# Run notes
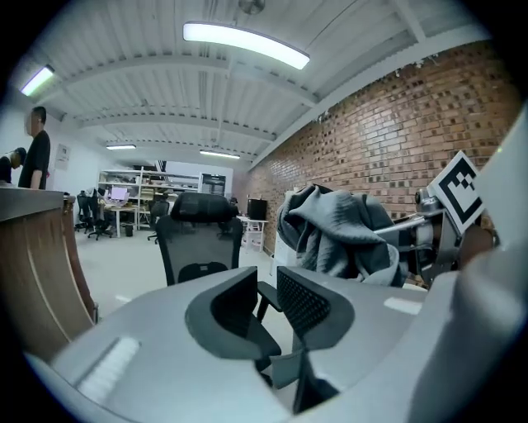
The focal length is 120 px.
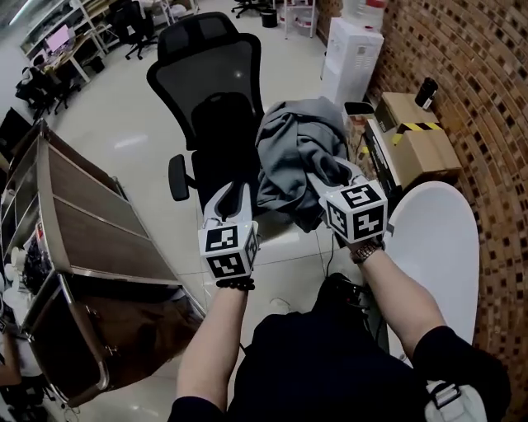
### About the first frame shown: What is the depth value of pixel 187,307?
Approximately 4.5 cm.

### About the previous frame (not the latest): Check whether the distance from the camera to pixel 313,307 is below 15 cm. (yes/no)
Yes.

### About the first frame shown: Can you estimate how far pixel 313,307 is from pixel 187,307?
Approximately 7.1 cm.

